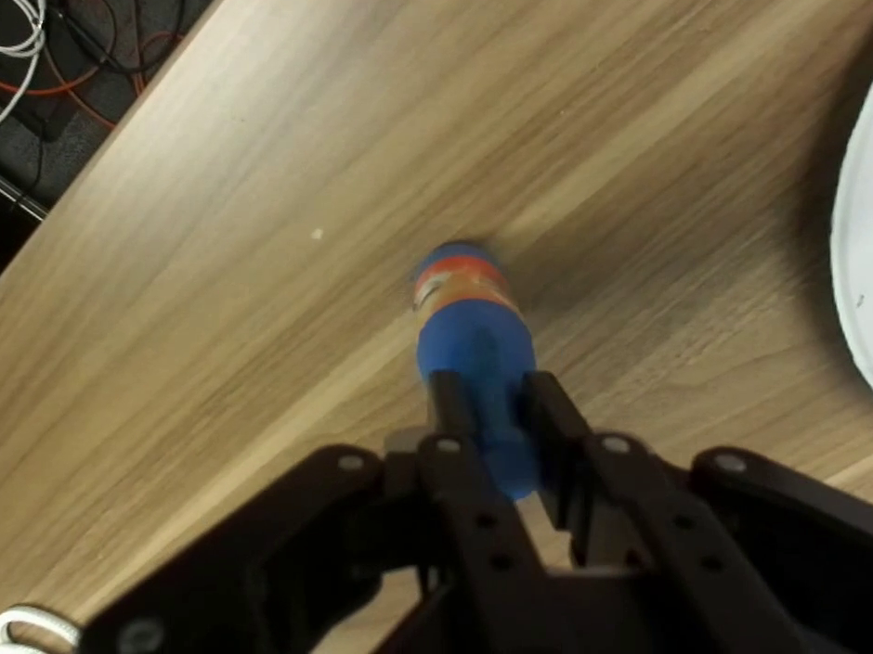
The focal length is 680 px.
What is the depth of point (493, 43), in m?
0.211
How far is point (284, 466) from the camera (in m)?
0.294
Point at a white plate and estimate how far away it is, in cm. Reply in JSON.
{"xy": [860, 265], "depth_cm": 20.7}
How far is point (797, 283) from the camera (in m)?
0.234
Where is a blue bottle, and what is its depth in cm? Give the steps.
Position in the image: (475, 345)
Edges: (420, 374), (536, 367)
Span in the image = sqrt((536 - 420)^2 + (374 - 367)^2) = 116 px
Actual span ≈ 3.1 cm
Depth = focal length * actual span / span in the image = 680 * 3.1 / 116 = 18.2 cm
